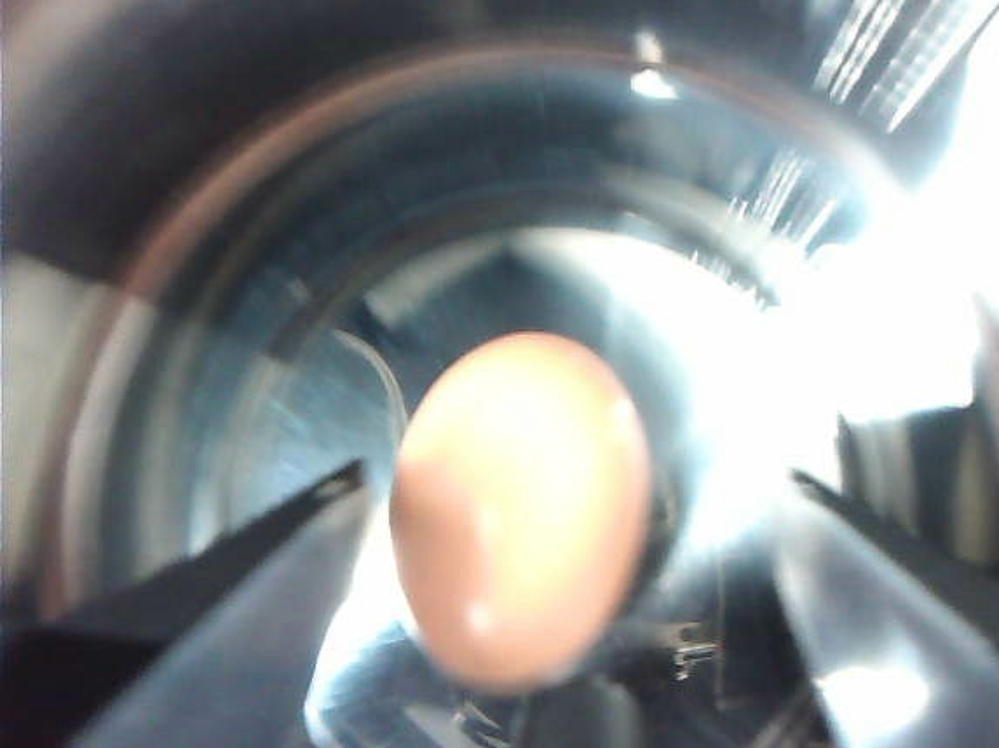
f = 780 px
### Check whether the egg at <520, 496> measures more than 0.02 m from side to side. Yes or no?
yes

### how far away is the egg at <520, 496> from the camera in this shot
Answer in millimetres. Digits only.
124

